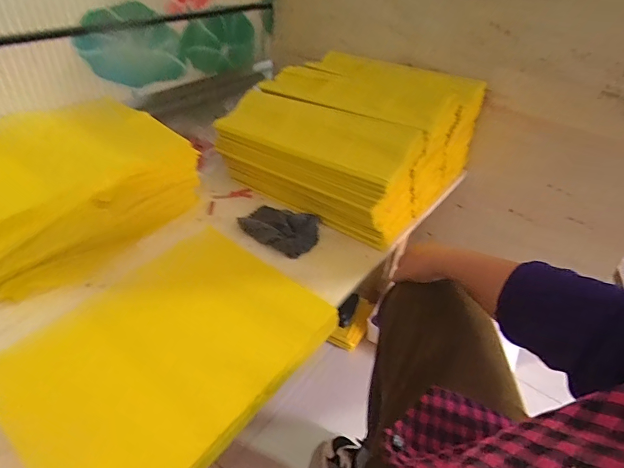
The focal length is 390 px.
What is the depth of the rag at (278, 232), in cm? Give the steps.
Opposite edges: (237, 223), (319, 239)
Actual size ≈ 15.0 cm
Apparent size = √((319 − 237)² + (239 − 223)²) = 84 px
Distance = focal length × actual size / apparent size = 390 × 15.0 / 84 = 69.6 cm
